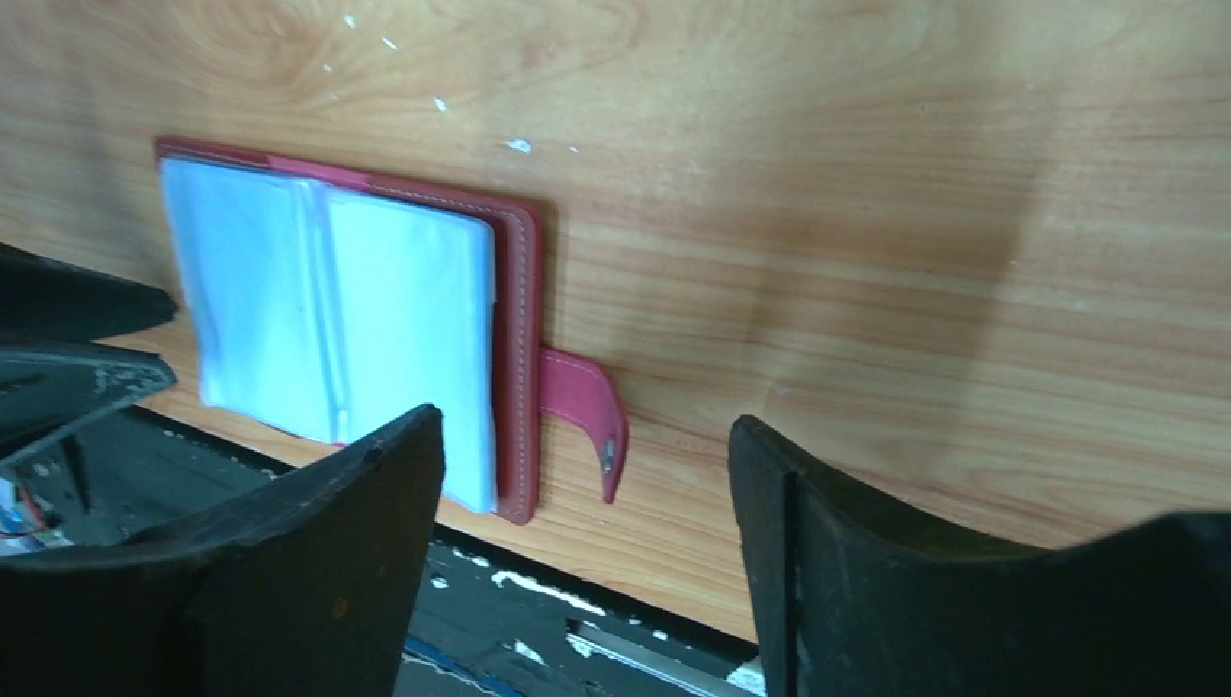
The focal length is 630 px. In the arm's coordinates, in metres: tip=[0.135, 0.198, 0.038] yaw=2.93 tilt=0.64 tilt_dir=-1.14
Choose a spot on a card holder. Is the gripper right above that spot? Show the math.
Card holder: pixel (549, 381)
Spot straight below the gripper: (628, 377)
Offset right in the image: about -0.024 m
Offset up in the image: about -0.005 m
Image right, in the arm's axes = (cos(yaw), sin(yaw)) = (cos(2.93), sin(2.93)) = (-0.978, 0.210)
Image up, in the arm's axes = (-sin(yaw), cos(yaw)) = (-0.210, -0.978)
Move = offset right * image right + offset up * image up = -0.024 * (-0.978, 0.210) + (-0.005) * (-0.210, -0.978) = (0.025, 0.000) m
Target = tip + move = (0.135, 0.198) + (0.025, 0.000) = (0.160, 0.198) m
Distance to move = sqrt(0.025^2 + 0.000^2) = 0.025 m
Lined up (within 0.02 m)? 0.025 >= 0.02, so no
